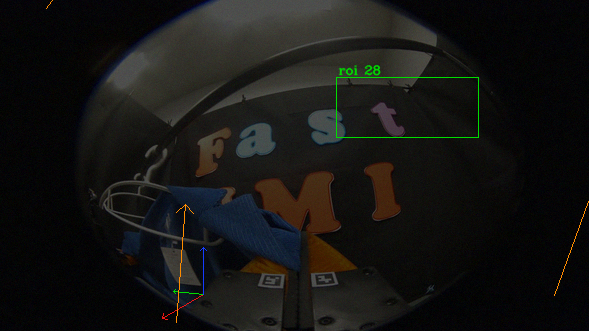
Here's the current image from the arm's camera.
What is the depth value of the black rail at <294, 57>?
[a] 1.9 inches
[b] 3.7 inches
b
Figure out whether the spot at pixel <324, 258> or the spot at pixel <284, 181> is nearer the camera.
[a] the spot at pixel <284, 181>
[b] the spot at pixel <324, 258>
b
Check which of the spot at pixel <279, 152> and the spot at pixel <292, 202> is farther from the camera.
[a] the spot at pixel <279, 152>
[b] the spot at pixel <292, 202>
a
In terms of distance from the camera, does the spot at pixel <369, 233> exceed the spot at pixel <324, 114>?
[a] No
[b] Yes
a
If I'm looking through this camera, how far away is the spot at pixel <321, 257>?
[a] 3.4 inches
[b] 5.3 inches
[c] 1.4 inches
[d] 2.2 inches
a
